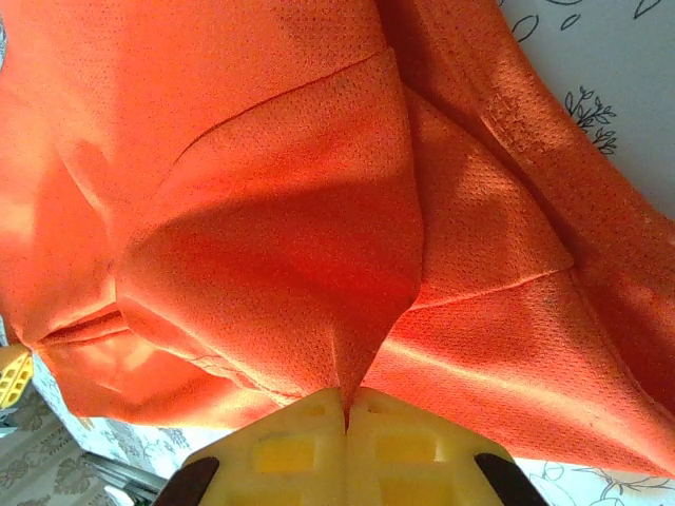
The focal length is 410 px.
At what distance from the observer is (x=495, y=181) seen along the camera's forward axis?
0.312 feet

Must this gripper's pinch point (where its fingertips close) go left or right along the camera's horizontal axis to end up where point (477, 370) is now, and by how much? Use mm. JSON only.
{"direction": "right", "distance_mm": 36}

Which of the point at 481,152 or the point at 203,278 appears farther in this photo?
the point at 203,278

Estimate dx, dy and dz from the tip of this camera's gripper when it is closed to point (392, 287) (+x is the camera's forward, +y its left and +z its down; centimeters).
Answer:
(1.7, -1.3, -2.6)

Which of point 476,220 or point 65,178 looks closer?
point 476,220

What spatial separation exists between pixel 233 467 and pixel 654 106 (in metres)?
0.100

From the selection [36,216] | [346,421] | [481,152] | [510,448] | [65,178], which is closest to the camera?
[346,421]

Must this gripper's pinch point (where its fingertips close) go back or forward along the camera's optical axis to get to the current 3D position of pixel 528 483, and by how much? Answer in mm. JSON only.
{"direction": "back", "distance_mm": 37}

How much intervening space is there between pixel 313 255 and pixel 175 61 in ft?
0.238

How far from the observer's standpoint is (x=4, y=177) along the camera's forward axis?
257 millimetres

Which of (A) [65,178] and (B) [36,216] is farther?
(B) [36,216]

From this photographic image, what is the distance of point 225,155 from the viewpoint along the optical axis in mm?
123

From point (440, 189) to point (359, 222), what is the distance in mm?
23

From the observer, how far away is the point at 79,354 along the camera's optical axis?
355 millimetres

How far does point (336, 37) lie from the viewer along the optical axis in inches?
3.69

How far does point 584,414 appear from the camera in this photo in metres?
0.106

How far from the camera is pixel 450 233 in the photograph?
0.342ft

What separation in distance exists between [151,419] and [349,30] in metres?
0.315

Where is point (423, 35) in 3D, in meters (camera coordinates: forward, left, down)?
(0.093, -0.019, -0.049)

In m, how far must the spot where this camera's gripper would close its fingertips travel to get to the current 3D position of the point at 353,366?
0.010

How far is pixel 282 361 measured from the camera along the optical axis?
11.5cm

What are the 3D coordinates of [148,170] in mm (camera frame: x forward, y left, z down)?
(154, 72, -31)

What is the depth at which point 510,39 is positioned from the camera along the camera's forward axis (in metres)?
0.085

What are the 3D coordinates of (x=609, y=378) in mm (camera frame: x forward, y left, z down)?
(95, -62, 29)

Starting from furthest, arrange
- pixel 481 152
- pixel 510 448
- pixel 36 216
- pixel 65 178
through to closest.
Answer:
1. pixel 36 216
2. pixel 65 178
3. pixel 510 448
4. pixel 481 152

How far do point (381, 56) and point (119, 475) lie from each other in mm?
697

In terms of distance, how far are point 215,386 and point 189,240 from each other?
0.125 meters
